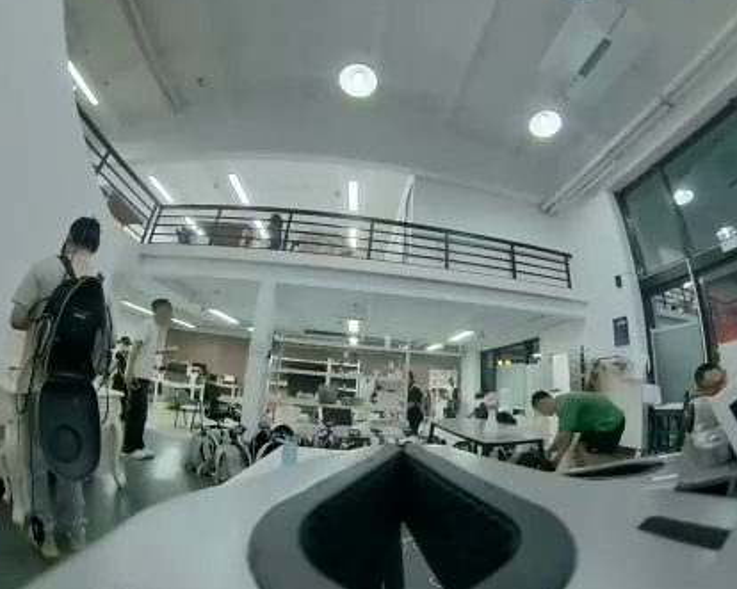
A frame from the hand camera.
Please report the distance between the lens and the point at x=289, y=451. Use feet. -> 2.7
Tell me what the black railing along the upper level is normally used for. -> It keeps people from falling off the edge of the upper floor.
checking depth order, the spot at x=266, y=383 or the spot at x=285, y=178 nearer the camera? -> spot at x=266, y=383
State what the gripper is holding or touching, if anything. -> The gripper does not appear to be holding anything.
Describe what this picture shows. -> A wide-angle view of a bright two-level indoor workspace with a railed upper floor, shelves, tables, several people and bags, seen over a pale surface with dark gripper fingers in the foreground.
